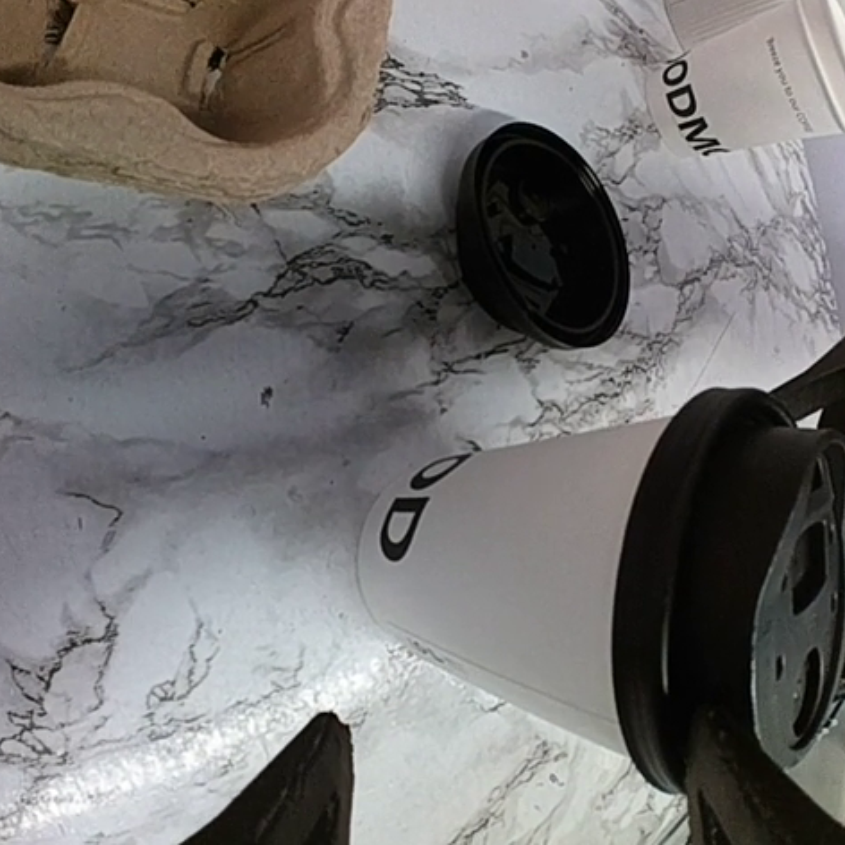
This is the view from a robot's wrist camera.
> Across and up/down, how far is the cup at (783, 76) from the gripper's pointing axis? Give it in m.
0.141 m to the right and 0.147 m up
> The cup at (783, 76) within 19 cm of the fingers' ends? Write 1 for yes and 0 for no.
0
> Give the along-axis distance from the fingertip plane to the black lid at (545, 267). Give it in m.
0.173 m
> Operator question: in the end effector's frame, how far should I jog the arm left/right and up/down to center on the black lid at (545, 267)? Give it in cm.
1.2 cm to the right and 4.8 cm up
